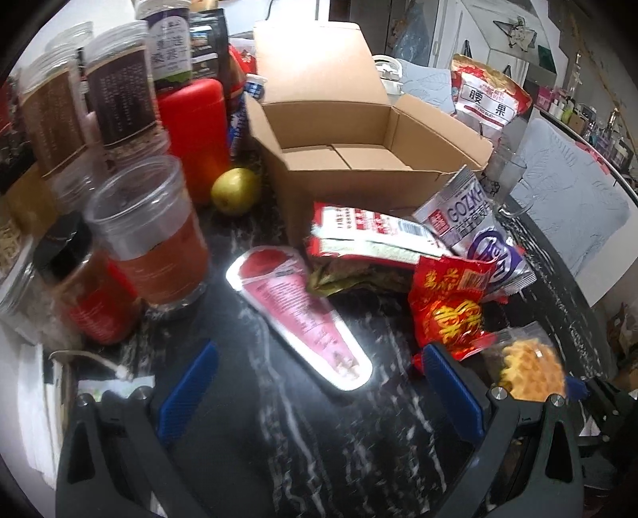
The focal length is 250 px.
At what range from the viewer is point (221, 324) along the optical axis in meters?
0.187

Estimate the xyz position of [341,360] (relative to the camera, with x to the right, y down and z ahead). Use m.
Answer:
(0.016, 0.061, 0.157)

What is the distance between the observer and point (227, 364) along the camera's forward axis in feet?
0.550

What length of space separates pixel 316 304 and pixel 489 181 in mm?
281

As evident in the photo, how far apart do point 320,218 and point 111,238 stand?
0.501 ft

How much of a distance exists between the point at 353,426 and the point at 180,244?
17.9 centimetres

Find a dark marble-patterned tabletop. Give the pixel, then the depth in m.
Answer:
(359,458), 0.130 m

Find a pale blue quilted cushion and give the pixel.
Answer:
(566, 191)

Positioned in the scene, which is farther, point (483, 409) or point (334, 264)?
point (334, 264)

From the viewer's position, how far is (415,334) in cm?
17.5

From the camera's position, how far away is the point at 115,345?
0.159 m

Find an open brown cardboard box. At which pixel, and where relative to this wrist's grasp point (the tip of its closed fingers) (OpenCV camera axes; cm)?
[343,132], offset (4.5, -27.8, 25.3)

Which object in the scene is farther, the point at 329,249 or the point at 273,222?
the point at 273,222

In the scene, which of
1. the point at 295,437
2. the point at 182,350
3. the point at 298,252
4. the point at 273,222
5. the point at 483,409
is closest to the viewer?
the point at 483,409

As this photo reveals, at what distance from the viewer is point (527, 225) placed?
0.321 meters

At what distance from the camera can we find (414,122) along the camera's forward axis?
0.322 meters

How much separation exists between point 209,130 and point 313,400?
10.67 inches

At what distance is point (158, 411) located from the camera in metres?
0.057

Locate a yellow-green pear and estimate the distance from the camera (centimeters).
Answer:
[235,190], 23.2 centimeters

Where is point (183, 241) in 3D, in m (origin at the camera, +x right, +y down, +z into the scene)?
(-0.099, -0.021, 0.159)

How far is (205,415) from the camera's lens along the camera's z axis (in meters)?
0.140
